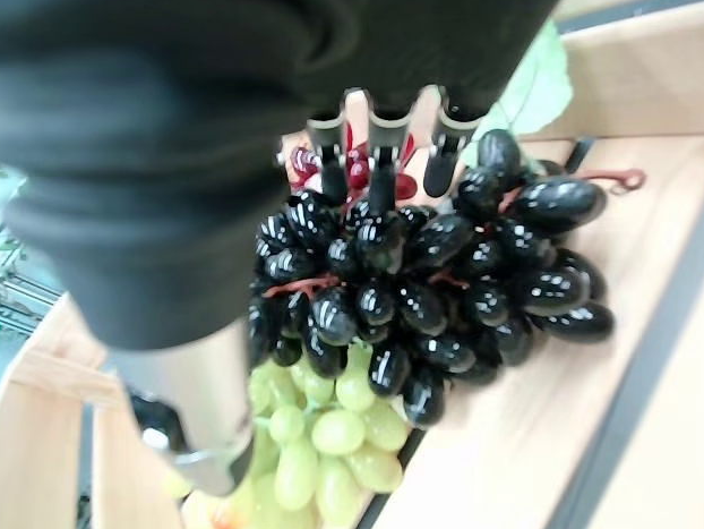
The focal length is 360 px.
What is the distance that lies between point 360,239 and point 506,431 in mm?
113

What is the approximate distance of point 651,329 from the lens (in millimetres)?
158

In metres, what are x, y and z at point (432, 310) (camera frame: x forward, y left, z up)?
(0.151, -0.034, -0.020)

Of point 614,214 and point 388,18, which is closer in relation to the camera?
point 388,18

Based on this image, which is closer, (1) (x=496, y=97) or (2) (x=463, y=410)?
(1) (x=496, y=97)

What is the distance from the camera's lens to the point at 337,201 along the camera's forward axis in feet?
0.575

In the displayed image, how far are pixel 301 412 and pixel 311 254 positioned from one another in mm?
85

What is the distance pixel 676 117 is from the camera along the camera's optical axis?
191 millimetres

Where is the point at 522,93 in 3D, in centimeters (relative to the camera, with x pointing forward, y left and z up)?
(20.7, -9.3, 9.3)

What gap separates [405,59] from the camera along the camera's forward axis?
68 millimetres

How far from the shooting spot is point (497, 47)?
0.238 feet

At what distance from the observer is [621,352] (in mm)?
160

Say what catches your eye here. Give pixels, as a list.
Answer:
- black grapes [430,290]

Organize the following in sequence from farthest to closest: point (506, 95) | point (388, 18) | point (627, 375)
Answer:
point (506, 95)
point (627, 375)
point (388, 18)

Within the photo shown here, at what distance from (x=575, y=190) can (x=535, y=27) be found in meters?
0.098

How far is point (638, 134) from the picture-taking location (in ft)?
0.689

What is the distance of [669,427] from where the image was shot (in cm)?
13.8

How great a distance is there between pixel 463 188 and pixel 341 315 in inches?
3.25
